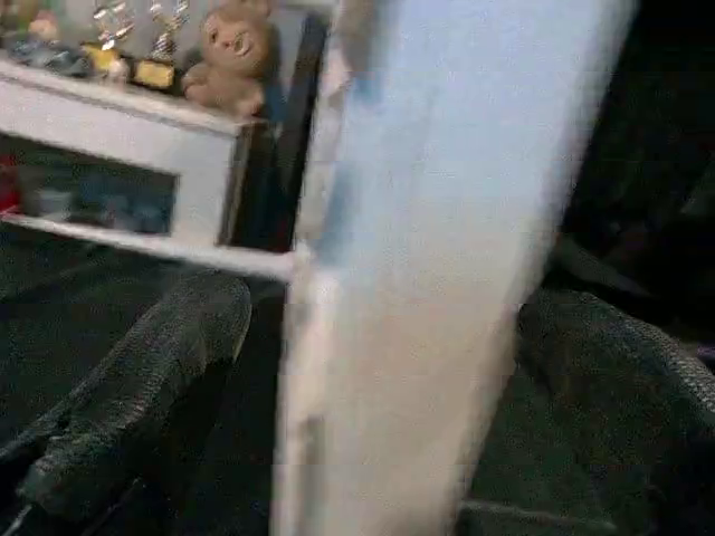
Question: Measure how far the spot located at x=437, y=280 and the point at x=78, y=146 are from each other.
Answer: About 64.1 cm

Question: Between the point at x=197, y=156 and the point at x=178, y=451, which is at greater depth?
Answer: The point at x=197, y=156

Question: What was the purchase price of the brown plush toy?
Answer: The photo cannot tell its price.

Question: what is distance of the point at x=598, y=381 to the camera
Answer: About 7.4 cm

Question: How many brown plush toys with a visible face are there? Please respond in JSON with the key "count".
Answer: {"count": 1}

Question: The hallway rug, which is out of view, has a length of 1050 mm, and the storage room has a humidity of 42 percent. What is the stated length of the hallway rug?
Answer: The stated length of the hallway rug is 1050 mm.

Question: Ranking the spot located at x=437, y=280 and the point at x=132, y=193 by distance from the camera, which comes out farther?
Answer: The point at x=132, y=193

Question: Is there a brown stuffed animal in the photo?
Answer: Yes, there is.

